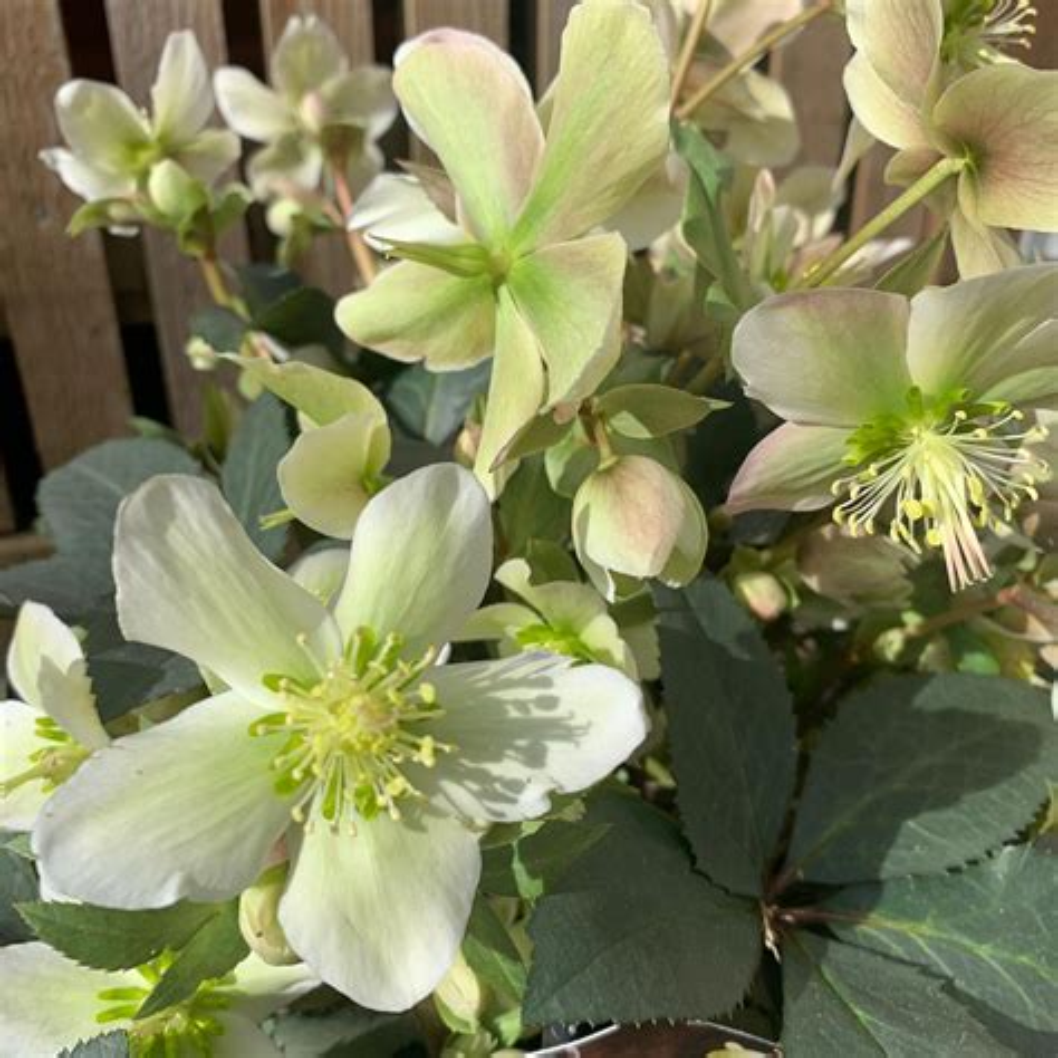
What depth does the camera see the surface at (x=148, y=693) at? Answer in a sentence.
The distance between the lens and the surface at (x=148, y=693) is 27.4cm.
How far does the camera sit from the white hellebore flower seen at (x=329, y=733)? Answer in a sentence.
The white hellebore flower seen at (x=329, y=733) appears at a camera distance of 24.4cm.
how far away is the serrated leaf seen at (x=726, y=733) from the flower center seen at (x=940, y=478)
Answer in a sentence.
The direct distance between the flower center seen at (x=940, y=478) and the serrated leaf seen at (x=726, y=733) works out to 5.6cm.
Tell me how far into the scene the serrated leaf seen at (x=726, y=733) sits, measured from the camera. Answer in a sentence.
The distance from the camera to the serrated leaf seen at (x=726, y=733) is 29.3cm.
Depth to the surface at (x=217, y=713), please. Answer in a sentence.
From the viewpoint of this photo, the surface at (x=217, y=713) is 24.1cm away.
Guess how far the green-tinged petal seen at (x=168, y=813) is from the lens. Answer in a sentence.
The green-tinged petal seen at (x=168, y=813) sits 23.0cm from the camera.
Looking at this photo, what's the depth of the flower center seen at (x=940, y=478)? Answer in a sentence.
The distance between the lens and the flower center seen at (x=940, y=478) is 25.9cm.
